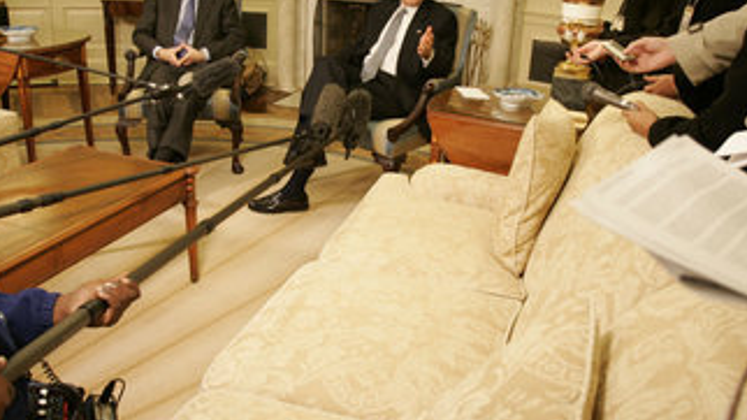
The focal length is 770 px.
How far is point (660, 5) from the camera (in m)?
3.19
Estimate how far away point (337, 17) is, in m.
5.50
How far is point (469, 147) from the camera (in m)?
2.91
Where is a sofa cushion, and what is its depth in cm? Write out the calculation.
Pixel: (363, 342)
Opposite edges: (214, 360), (509, 326)
Apparent size = √((509 - 214)² + (360 - 326)²) = 297 px
True size ≈ 64.2 cm
Distance from the camera = focal length · true size / apparent size = 770 · 64.2 / 297 = 166.4 cm
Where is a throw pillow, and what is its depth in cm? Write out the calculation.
Pixel: (534, 184)
Opposite edges: (504, 265), (560, 105)
Apparent size = √((560 - 504)² + (265 - 105)²) = 170 px
True size ≈ 46.0 cm
Distance from the camera = focal length · true size / apparent size = 770 · 46.0 / 170 = 208.4 cm
